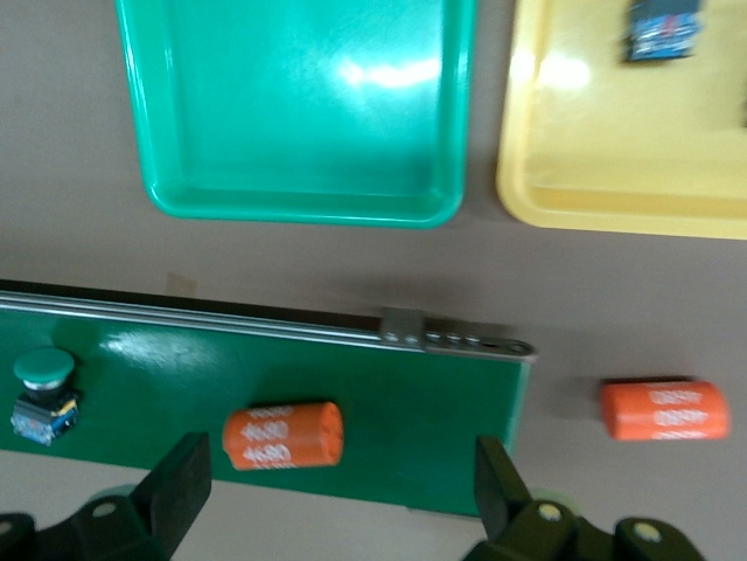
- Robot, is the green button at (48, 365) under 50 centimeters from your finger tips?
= Yes.
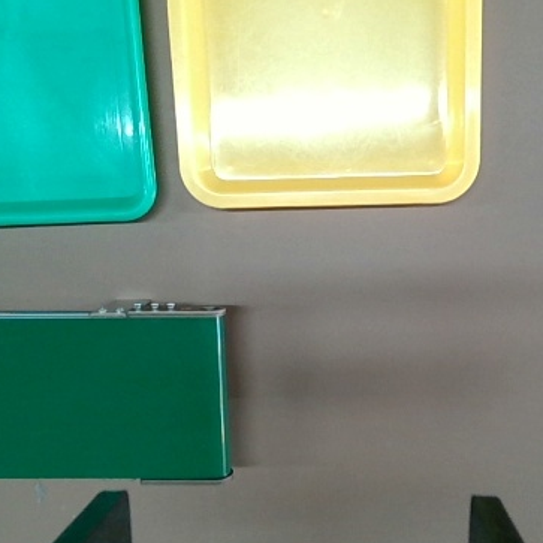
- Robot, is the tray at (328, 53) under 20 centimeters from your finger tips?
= No.
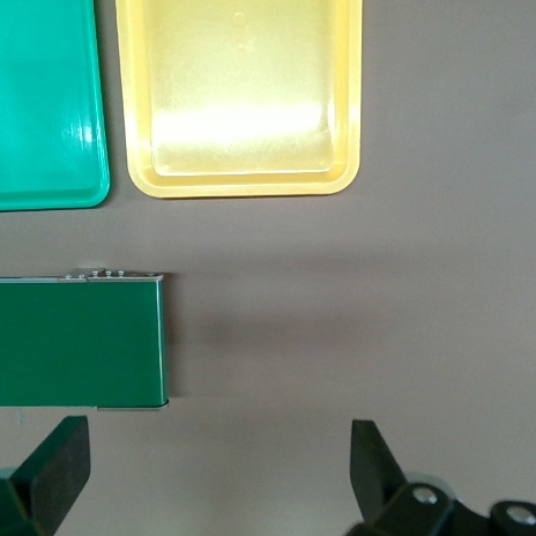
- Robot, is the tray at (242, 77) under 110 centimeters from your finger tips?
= Yes.
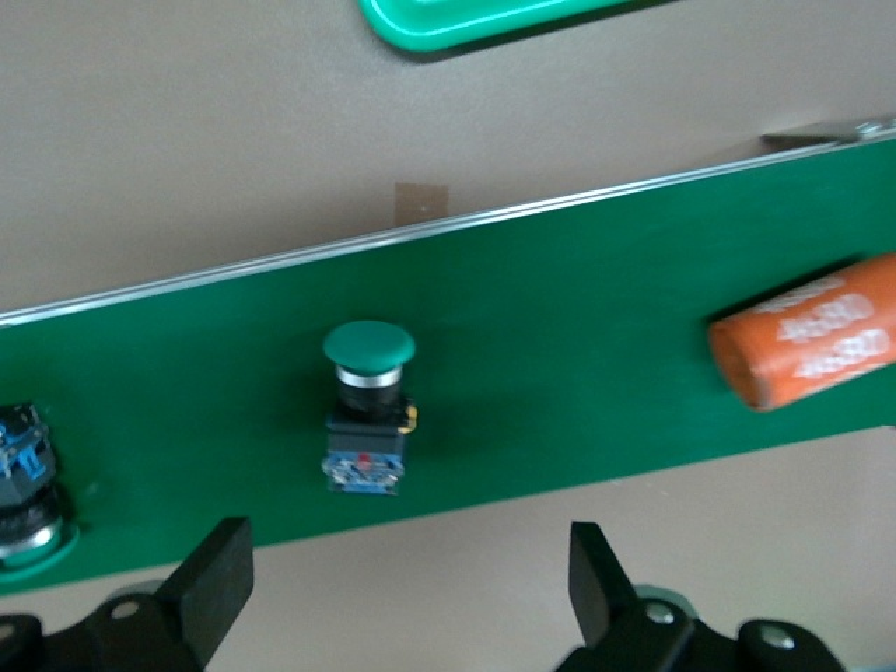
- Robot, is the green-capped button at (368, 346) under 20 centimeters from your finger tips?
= Yes.
